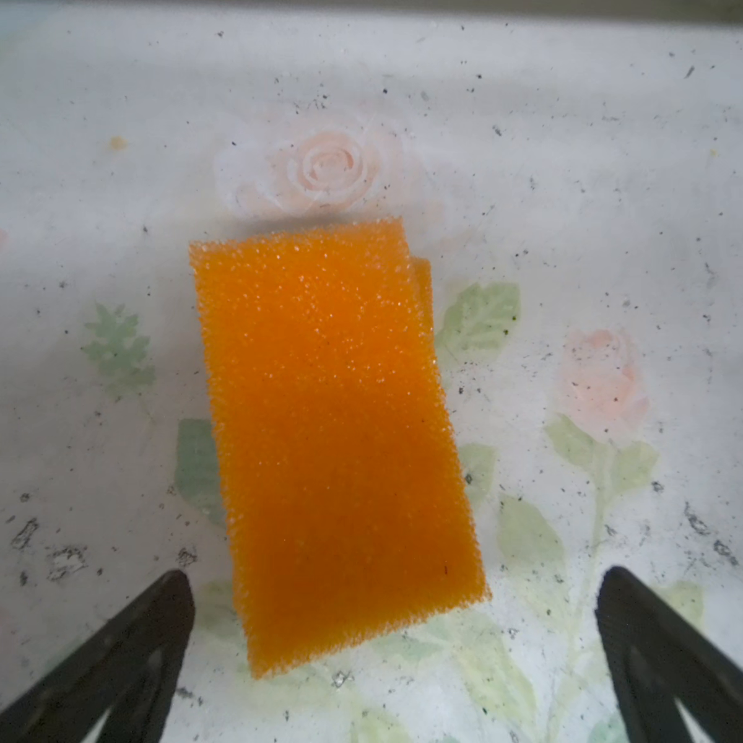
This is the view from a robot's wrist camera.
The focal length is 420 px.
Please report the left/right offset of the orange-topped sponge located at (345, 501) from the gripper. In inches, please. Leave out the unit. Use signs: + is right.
-0.5

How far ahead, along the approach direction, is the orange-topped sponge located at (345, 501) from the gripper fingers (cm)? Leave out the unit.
2.8

